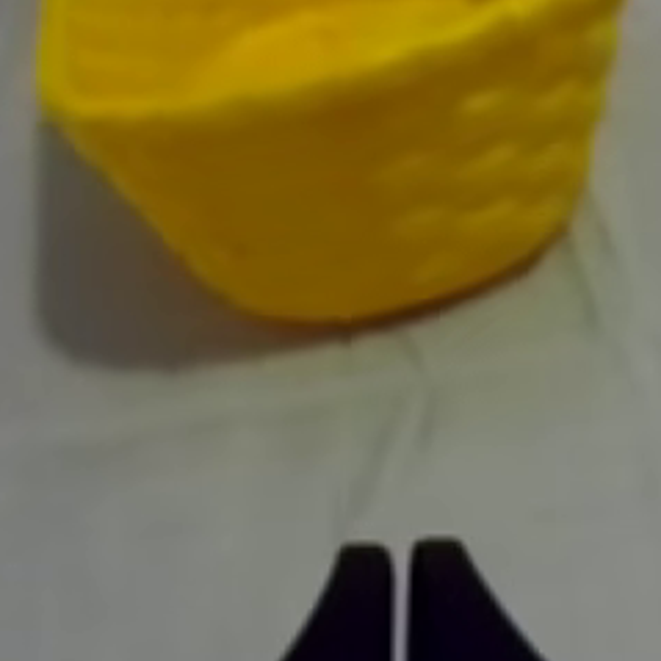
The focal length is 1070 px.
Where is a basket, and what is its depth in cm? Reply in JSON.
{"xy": [394, 112], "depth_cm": 28.5}
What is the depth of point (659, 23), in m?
0.469
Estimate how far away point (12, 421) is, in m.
0.377
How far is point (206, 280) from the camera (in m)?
0.368
